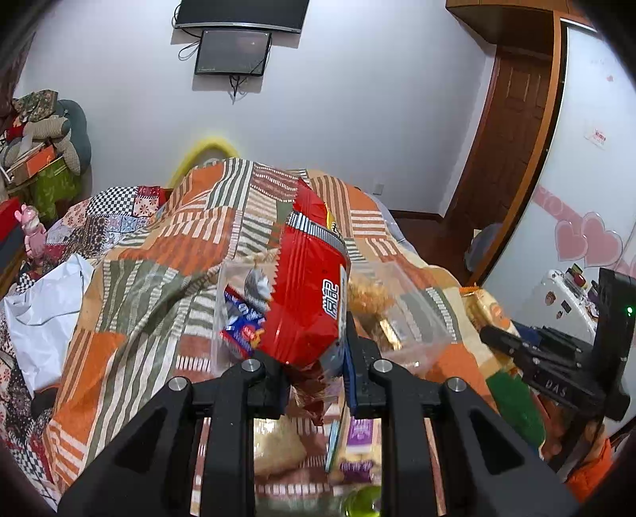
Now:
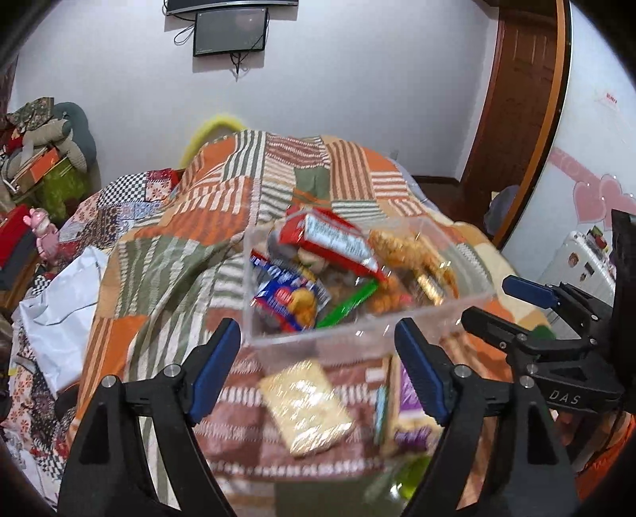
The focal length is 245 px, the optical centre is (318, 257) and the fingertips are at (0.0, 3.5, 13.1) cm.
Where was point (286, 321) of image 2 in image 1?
[248, 355]
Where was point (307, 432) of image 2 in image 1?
[262, 454]
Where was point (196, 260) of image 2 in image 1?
[174, 288]
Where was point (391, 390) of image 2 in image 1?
[342, 425]
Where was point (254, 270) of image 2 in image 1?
[226, 304]
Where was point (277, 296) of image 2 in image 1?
[243, 332]
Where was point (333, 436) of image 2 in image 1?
[287, 461]
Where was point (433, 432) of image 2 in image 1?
[376, 466]
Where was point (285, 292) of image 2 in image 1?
[250, 329]
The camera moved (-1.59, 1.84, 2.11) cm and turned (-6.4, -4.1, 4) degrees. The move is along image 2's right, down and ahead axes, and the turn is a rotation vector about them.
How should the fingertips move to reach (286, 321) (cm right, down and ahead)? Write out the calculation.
Same point in image 1: (248, 355)
Lens distortion: too large to triangulate
Depth by eye ≈ 21.0 cm
Right of the camera ≈ -2.9 cm
Down from the camera ≈ 5.7 cm
From the fingertips = (right, down, depth) - fingertips = (-2.9, 5.7, 21.0) - (0.0, 3.5, 13.1) = (-2.9, 2.2, 7.9) cm
If I closed now, would that point be between the fingertips? no
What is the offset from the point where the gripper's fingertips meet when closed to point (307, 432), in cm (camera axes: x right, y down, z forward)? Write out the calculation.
Same point in image 1: (262, 454)
Lens distortion: too large to triangulate
Depth by eye ≈ 14.8 cm
Right of the camera ≈ -0.8 cm
Down from the camera ≈ 13.0 cm
From the fingertips = (right, down, depth) - fingertips = (-0.8, 13.0, 14.8) - (0.0, 3.5, 13.1) = (-0.8, 9.5, 1.7) cm
If I closed now, would that point be between the fingertips? no
